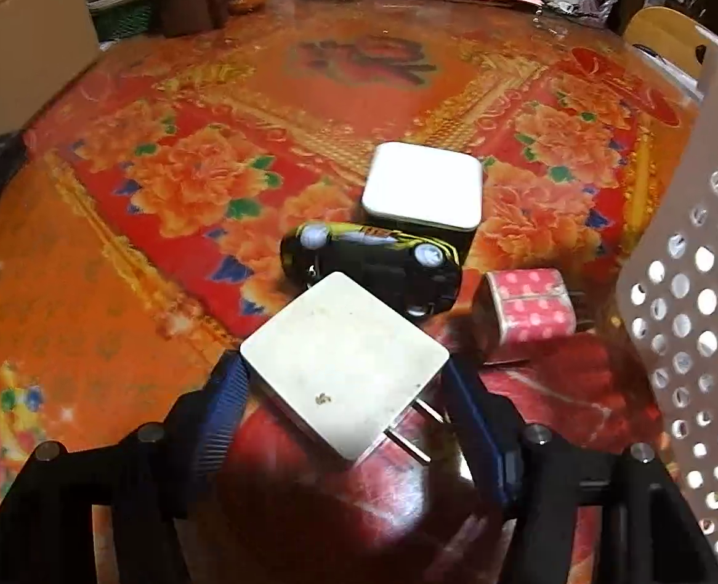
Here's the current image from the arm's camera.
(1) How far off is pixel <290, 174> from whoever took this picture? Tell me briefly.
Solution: 21.7cm or so.
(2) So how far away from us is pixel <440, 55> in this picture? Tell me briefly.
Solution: About 32.3cm from the camera.
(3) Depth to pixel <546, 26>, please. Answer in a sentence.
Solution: I'd estimate 43.6cm.
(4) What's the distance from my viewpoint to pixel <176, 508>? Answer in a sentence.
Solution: I'd estimate 6.2cm.
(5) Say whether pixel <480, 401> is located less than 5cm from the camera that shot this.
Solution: Nope.
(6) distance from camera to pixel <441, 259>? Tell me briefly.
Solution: Maybe 13.6cm.
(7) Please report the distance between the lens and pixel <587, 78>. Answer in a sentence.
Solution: It's 32.5cm away.
